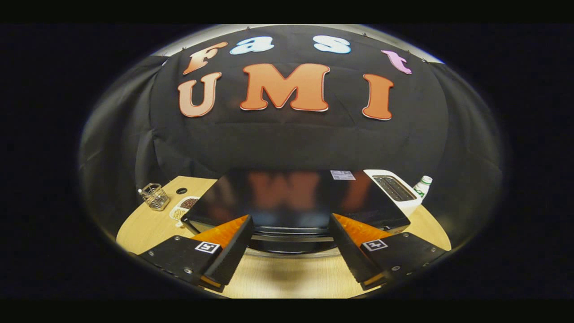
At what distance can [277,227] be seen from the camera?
0.179 metres

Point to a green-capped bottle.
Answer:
(422, 186)

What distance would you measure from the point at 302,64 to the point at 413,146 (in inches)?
30.81

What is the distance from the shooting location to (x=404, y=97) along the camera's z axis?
0.506m

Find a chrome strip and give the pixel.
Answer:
(291, 253)

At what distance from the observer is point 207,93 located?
0.559m

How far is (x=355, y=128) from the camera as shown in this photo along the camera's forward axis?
2.019ft

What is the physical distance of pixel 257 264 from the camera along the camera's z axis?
270 mm

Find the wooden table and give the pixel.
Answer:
(287,280)

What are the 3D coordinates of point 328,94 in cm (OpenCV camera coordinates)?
(16.4, -36.4, 55.0)

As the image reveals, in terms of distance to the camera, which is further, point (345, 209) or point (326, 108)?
point (326, 108)

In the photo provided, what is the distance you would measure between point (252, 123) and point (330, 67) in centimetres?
47.1

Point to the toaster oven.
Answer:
(291, 197)

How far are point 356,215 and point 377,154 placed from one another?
0.612 meters

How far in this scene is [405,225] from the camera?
0.161m

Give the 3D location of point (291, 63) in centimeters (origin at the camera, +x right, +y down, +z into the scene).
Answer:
(0.3, -52.2, 49.0)

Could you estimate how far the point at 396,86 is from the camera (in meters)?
0.486

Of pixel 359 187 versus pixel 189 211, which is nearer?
pixel 189 211

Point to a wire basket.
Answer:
[154,196]

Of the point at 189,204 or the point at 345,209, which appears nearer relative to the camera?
the point at 345,209

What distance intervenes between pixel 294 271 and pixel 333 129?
2.059ft

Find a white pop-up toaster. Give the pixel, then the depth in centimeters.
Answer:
(397, 190), 34.7 centimeters

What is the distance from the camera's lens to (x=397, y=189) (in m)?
0.353
